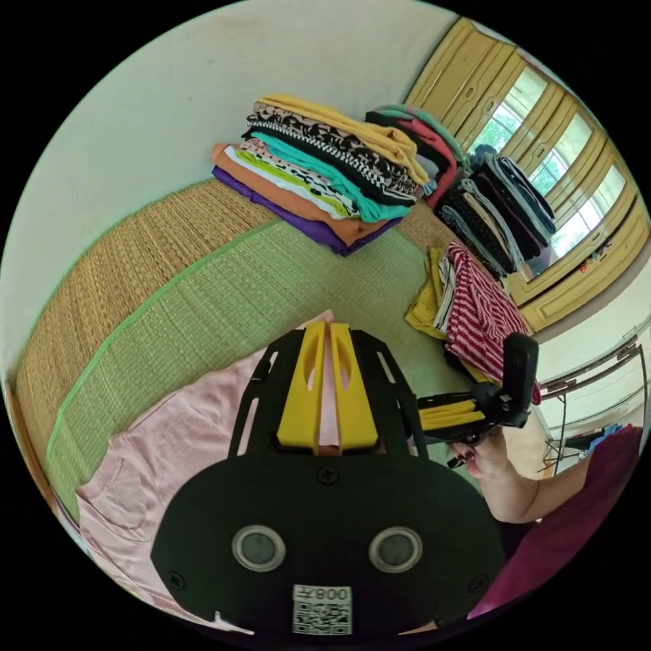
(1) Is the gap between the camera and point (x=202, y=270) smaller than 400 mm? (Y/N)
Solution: Y
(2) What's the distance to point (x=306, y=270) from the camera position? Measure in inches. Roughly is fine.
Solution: About 15 in.
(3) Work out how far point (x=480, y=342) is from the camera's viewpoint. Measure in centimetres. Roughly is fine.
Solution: Roughly 32 cm from the viewpoint.
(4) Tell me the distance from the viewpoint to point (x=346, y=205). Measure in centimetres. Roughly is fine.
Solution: Close to 31 cm.
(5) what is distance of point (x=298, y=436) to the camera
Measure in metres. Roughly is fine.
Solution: The camera is 0.06 m from point (x=298, y=436).
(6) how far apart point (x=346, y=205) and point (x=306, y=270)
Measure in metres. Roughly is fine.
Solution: I get 0.15 m.
